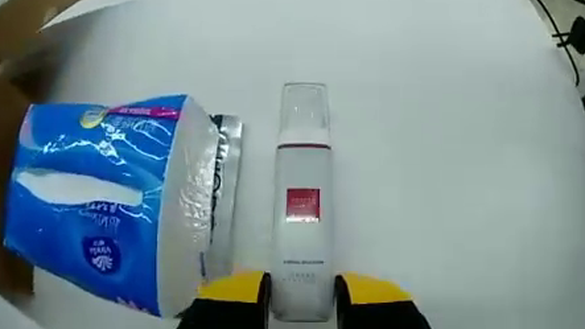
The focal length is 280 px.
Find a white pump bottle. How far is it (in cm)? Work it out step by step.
Location: (303, 204)
Endpoints: (275, 202), (332, 202)
Size in pixels = 332 - 275 = 57 px
True size ≈ 2.6 cm
Distance from the camera = focal length × true size / size in pixels = 280 × 2.6 / 57 = 12.8 cm
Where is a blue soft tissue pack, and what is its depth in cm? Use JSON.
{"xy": [108, 204], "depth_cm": 9.2}
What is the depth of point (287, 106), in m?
0.149
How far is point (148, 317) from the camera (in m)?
0.130
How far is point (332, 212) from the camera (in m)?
0.126
